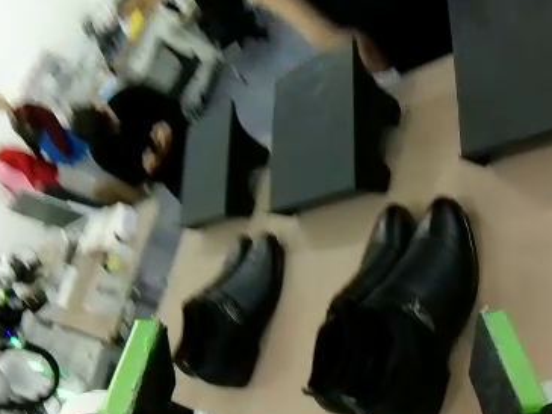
(1) Need the farther of pixel (136, 44) and pixel (333, 130) from the camera.
Solution: pixel (136, 44)
(2) How long would a straight line from pixel (5, 18) to pixel (185, 346) be?
Solution: 223.9 inches
(3) Who's farther from the camera here, pixel (5, 18) or pixel (221, 253)?
Solution: pixel (5, 18)
(4) Looking at this photo, is pixel (185, 346) or pixel (213, 144) farther from where the picture was taken?
Solution: pixel (213, 144)
(5) Depth to pixel (274, 56), please.
Solution: 152.2 inches
(6) In three-dimensional space, how far apart are pixel (221, 253) and pixel (333, 130)?
Solution: 17.1 inches
